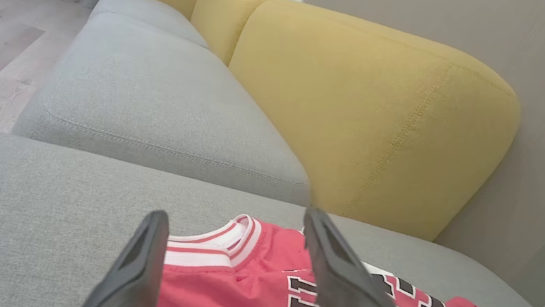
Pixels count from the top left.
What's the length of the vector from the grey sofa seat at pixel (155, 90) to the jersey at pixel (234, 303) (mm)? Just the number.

554

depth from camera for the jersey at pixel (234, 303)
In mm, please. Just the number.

223

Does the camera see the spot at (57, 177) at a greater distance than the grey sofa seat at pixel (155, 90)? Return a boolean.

false

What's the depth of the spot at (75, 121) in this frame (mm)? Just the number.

510

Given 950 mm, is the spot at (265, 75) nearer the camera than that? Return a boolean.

false

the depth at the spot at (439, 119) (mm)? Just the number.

662

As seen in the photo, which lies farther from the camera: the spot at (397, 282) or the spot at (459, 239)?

spot at (459, 239)

